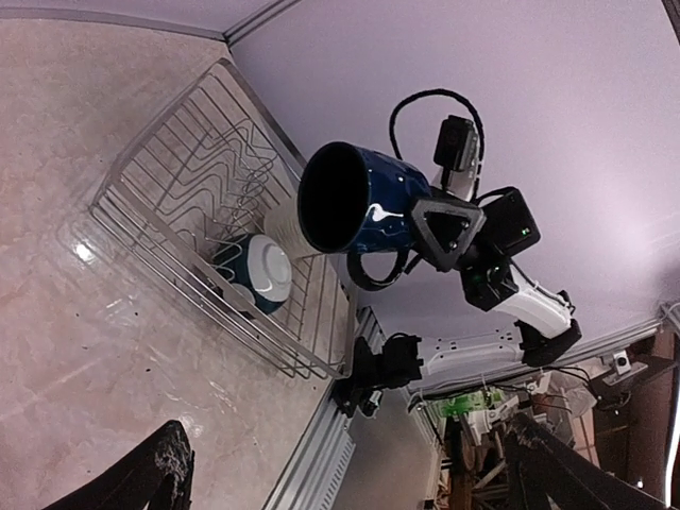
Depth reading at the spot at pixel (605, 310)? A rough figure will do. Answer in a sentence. The spot at pixel (605, 310) sits about 735 millimeters away.
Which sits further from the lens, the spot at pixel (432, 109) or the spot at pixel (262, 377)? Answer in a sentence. I think the spot at pixel (432, 109).
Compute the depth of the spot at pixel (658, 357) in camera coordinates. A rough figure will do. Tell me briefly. 658 millimeters from the camera.
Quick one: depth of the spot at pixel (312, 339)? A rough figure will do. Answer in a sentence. Its depth is about 654 millimeters.
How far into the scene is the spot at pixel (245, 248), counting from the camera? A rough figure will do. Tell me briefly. Maybe 451 millimeters.
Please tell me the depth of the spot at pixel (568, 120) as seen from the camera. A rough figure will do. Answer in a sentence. It's 629 millimeters away.
